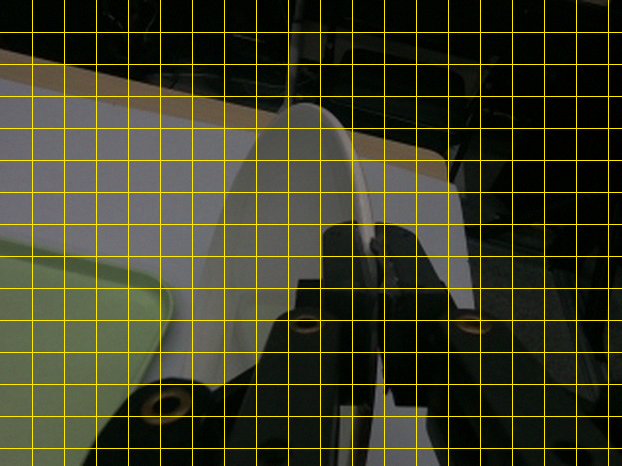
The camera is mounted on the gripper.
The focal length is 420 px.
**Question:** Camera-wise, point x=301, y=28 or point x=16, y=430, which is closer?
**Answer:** point x=16, y=430

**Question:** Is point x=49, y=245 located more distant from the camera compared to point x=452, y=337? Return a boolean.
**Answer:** true

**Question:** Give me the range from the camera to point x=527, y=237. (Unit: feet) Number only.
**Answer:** 5.1

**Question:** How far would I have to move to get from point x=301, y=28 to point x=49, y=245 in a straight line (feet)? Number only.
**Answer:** 4.9

